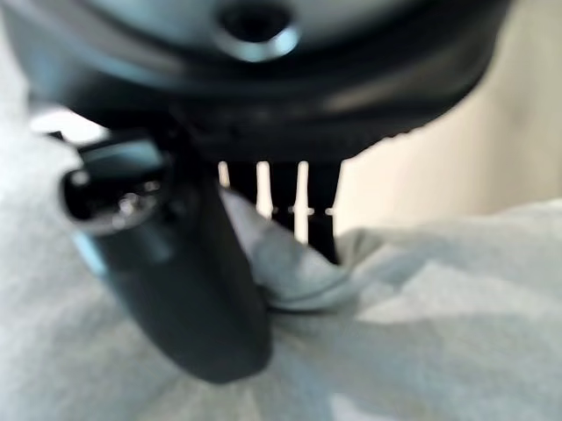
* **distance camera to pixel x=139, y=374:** 0.091 metres
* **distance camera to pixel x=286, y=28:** 0.043 metres
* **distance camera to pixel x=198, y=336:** 0.078 metres
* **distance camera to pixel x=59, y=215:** 0.063 metres
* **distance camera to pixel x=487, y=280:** 0.123 metres
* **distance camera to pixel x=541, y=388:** 0.099 metres
